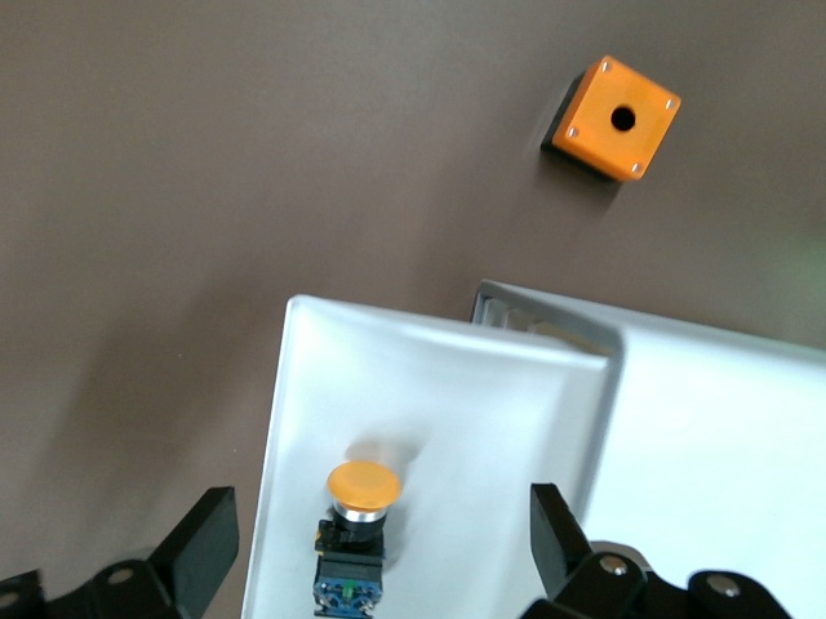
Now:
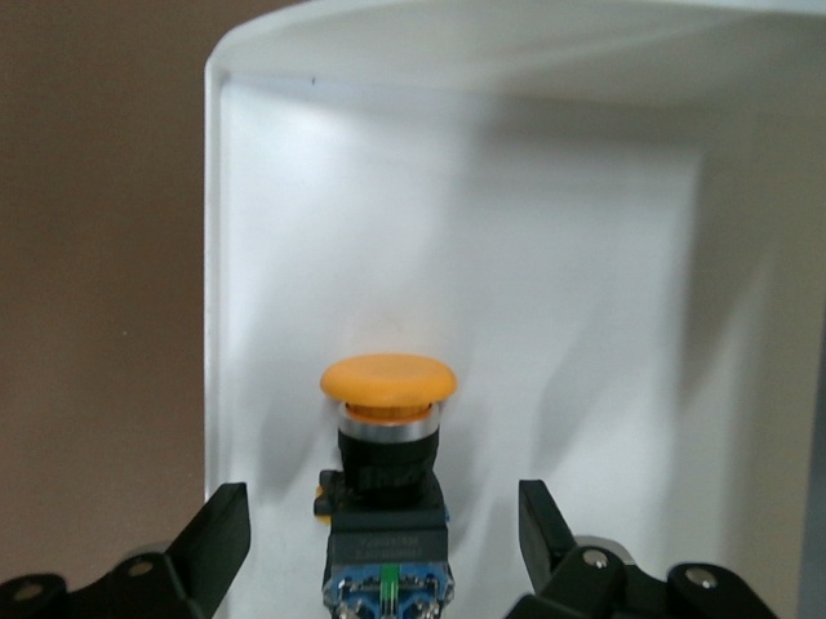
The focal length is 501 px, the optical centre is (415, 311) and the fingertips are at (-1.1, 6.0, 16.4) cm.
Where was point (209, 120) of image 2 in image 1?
[287, 323]
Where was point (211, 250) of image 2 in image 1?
[277, 393]
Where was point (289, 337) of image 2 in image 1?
[313, 439]
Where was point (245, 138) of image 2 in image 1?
[307, 335]
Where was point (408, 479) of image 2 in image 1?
[367, 539]
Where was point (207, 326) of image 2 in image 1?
[269, 435]
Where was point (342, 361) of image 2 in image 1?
[341, 466]
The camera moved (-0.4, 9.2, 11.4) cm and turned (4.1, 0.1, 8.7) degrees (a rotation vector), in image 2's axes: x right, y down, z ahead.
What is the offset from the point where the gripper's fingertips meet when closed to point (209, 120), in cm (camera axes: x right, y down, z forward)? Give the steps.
In image 1: (287, 323)
Lens distortion: small
Without the rotation = (287, 323) rotated by (-4.1, -0.1, -8.7) degrees = (291, 378)
Parallax in y = 378 - 120 = 258 px
Pixels from centre = 378 - 311 = 67 px
Depth = (focal length * move down - pixels from centre * move ahead) / parallax = (501 * 9.2 - 67 * 11.4) / 258 = (4609.2 - 763.8) / 258 = 3845.4 / 258 = 14.9 cm
Right of the camera = (x - centre x) * depth / focal length = (209 - 415) * 14.9 / 501 = -6.1 cm
Down from the camera = (y - centre y) * depth / focal length = (120 - 311) * 14.9 / 501 = -5.7 cm
Offset = (right, down, depth) - fingertips = (-6.1, -5.7, 14.9) - (-1.1, 6.0, 16.4) = (-5.0, -11.7, -1.5) cm
Between the fingers? no
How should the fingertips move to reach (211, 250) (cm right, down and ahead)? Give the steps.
In image 1: (277, 393)
Lens distortion: small
Without the rotation = (277, 393) rotated by (-4.1, -0.1, -8.7) degrees = (291, 451)
Parallax in y = 451 - 250 = 201 px
Pixels from centre = 451 - 311 = 140 px
Depth = (focal length * move down - pixels from centre * move ahead) / parallax = (501 * 9.2 - 140 * 11.4) / 201 = (4609.2 - 1596) / 201 = 3013.2 / 201 = 15.0 cm
Right of the camera = (x - centre x) * depth / focal length = (211 - 415) * 15.0 / 501 = -6.1 cm
Down from the camera = (y - centre y) * depth / focal length = (250 - 311) * 15.0 / 501 = -1.8 cm
Offset = (right, down, depth) - fingertips = (-6.1, -1.8, 15.0) - (-1.1, 6.0, 16.4) = (-5.0, -7.8, -1.4) cm
Between the fingers? no
